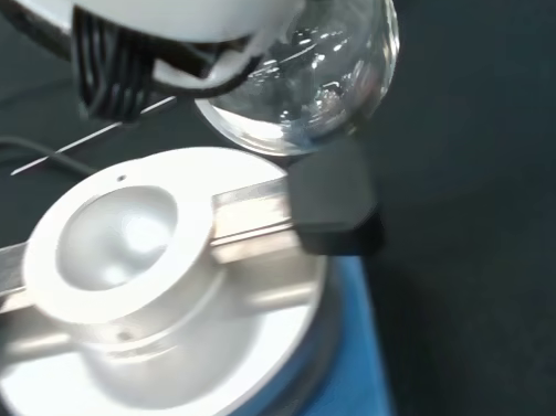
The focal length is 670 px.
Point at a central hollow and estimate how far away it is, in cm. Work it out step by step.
Pixel: (115, 238)
Endpoints: (60, 271), (175, 202)
Apparent size = sqrt((175 - 60)^2 + (271 - 202)^2) = 134 px
Actual size ≈ 5.0 cm
Distance = focal length * actual size / apparent size = 670 * 5.0 / 134 = 25.0 cm
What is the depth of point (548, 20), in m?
0.42
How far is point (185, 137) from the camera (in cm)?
46.2
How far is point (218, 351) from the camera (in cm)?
23.6
